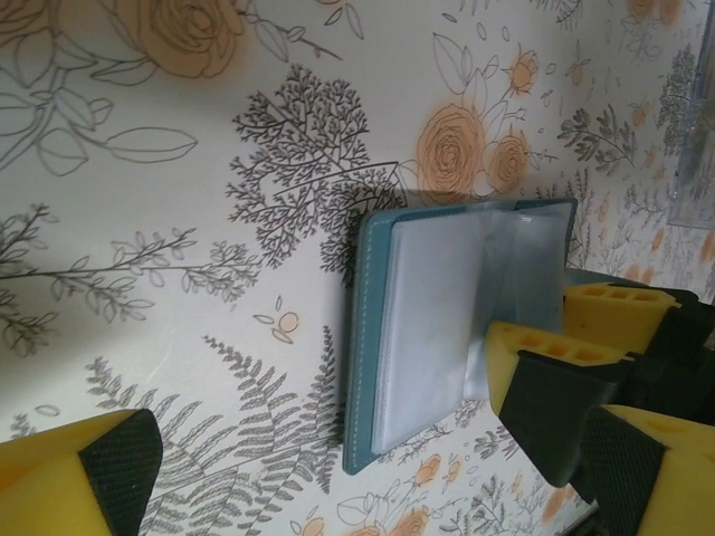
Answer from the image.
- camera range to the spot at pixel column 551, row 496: 376 mm.
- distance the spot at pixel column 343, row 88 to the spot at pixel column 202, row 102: 44 mm.
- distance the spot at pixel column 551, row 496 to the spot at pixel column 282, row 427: 326 mm.
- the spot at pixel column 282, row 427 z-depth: 156 mm.
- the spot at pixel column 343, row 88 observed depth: 134 mm.
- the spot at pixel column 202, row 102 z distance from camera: 109 mm.
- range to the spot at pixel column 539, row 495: 354 mm.
